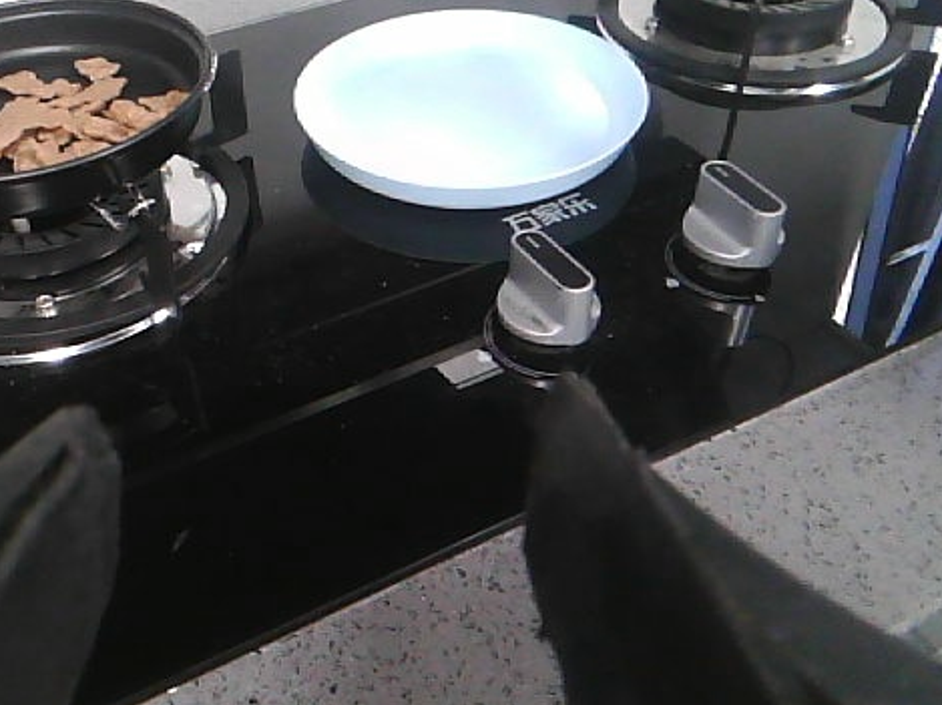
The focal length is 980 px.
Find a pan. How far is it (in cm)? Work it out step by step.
Position in the image: (442, 109)
Edge pixels: (296, 108), (647, 108)
Apparent span = 647 - 296 = 351 px
Physical span ~ 18.0 cm
Distance = focal length * physical span / apparent span = 980 * 18.0 / 351 = 50.3 cm
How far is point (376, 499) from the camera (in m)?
0.352
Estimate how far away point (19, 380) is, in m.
0.408
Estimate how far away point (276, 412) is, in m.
0.387
